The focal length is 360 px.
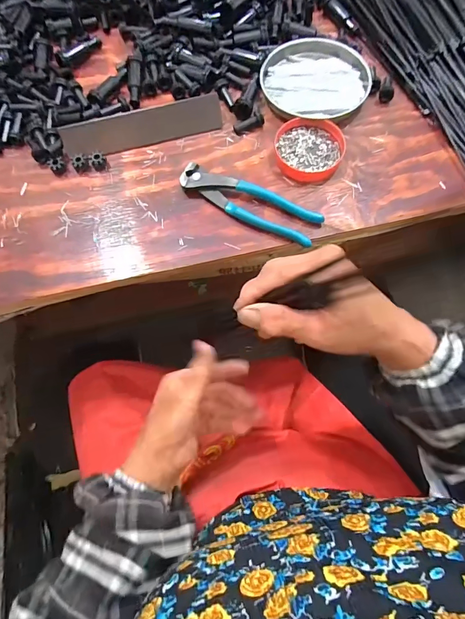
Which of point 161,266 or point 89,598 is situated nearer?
point 89,598

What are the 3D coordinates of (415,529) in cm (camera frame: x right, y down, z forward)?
(12.0, 14.4, 23.3)

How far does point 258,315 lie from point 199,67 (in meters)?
0.38

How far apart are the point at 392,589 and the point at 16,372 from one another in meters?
1.23

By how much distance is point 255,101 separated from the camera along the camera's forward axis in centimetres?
45.7

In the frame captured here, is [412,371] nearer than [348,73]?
Yes

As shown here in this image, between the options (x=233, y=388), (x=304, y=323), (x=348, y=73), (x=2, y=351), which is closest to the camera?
(x=304, y=323)

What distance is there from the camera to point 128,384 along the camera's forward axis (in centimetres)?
56.2

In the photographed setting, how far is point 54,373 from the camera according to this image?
1.14 meters

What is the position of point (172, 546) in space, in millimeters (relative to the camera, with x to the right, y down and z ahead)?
(-48, 191, 287)

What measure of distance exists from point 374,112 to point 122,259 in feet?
1.19

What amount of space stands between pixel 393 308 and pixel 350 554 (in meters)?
0.17

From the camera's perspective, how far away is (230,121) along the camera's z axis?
451 millimetres

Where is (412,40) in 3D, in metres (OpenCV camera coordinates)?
(0.231, -0.346, 0.458)

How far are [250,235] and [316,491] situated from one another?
10.49 inches

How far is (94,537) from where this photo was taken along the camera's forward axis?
0.961 ft

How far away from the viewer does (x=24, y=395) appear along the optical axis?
113.9cm

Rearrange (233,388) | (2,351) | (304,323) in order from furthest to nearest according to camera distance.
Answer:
(2,351) > (233,388) > (304,323)

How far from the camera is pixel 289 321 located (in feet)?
0.83

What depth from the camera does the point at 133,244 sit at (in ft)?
1.30

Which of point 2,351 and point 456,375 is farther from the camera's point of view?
point 2,351

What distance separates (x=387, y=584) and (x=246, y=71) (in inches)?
21.09

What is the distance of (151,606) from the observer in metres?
0.22
